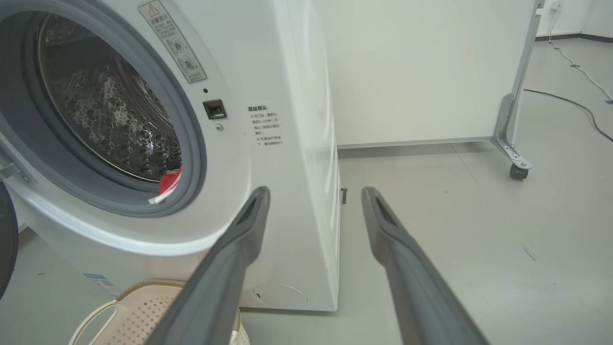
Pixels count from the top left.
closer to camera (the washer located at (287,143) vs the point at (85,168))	washer located at (287,143)
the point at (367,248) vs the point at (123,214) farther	point at (367,248)
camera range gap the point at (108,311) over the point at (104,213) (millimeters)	162
